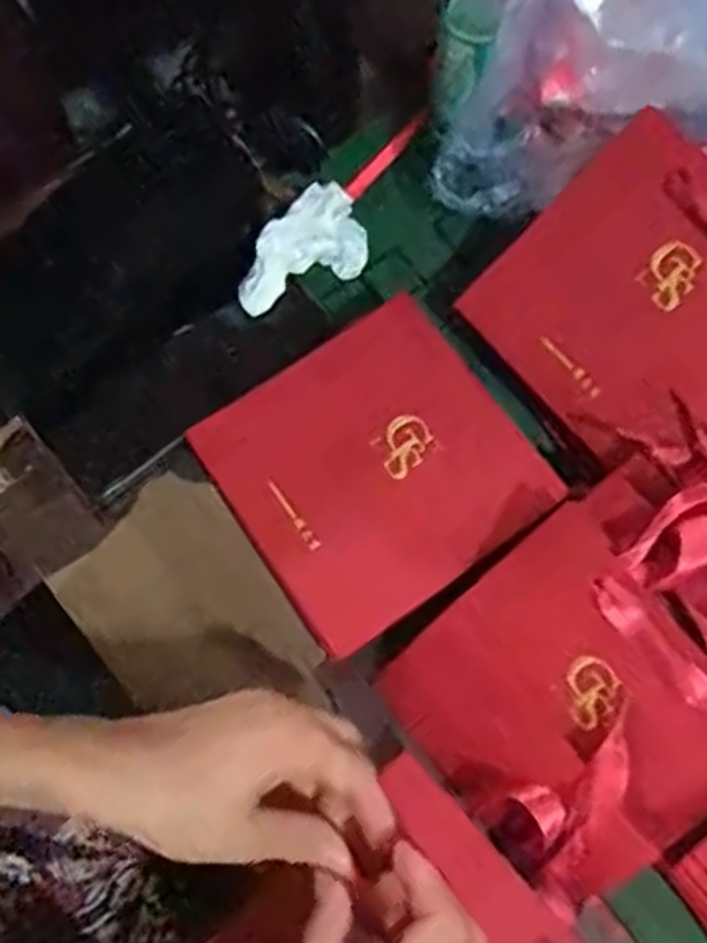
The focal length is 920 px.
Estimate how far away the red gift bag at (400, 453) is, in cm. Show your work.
Edge pixels: (254, 549), (491, 393)
Physical size ≈ 14.4 cm
Apparent size = √((491 − 254)² + (549 − 393)²) = 284 px
Distance = focal length × physical size ÷ apparent size = 920 × 14.4 ÷ 284 = 46.6 cm
